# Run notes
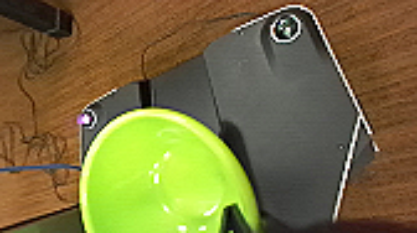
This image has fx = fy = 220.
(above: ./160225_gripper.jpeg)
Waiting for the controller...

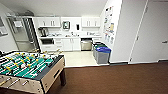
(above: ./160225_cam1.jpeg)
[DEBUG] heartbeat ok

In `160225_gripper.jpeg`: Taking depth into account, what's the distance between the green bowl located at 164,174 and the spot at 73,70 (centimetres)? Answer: about 105.2 centimetres
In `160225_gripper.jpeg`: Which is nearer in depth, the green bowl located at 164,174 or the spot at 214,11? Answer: the green bowl located at 164,174
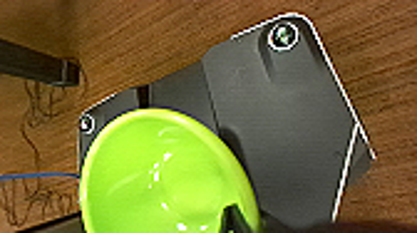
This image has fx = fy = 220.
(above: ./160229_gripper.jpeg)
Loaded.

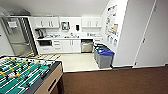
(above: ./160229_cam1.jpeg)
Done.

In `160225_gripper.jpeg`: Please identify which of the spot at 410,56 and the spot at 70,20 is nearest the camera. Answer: the spot at 410,56
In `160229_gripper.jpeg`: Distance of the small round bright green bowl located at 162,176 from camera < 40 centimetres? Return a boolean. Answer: true
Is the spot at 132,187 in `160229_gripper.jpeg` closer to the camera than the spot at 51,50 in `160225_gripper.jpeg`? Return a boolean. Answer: true
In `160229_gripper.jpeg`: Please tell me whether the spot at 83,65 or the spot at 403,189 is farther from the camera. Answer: the spot at 83,65
